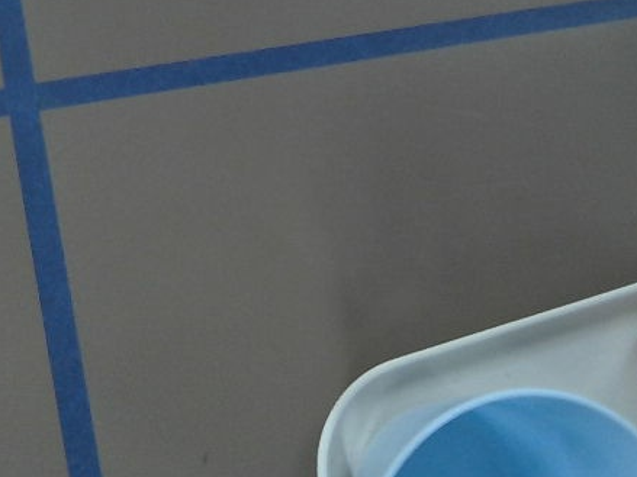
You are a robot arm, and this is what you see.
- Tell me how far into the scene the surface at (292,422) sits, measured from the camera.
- 225 millimeters
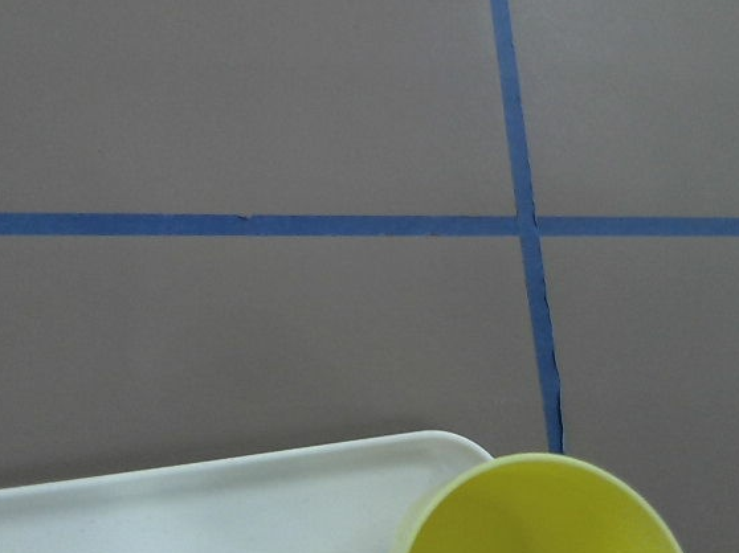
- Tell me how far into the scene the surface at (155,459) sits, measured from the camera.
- 240 millimeters
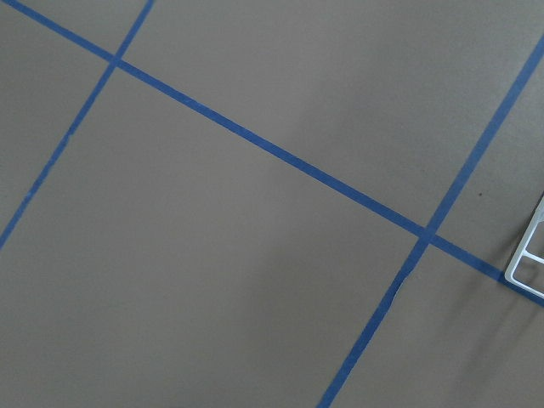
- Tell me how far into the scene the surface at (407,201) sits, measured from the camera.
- 370 millimeters
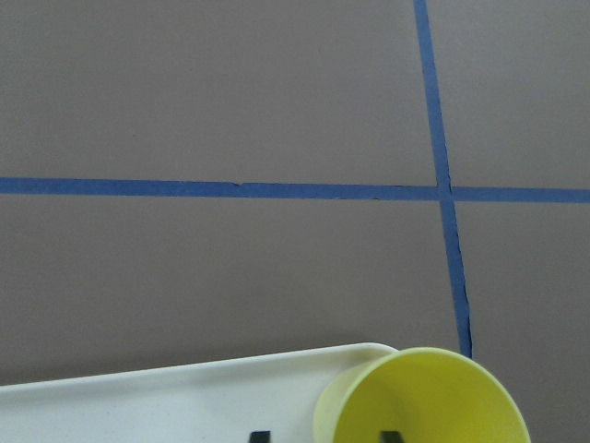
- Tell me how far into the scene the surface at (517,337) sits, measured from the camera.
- 257 millimeters
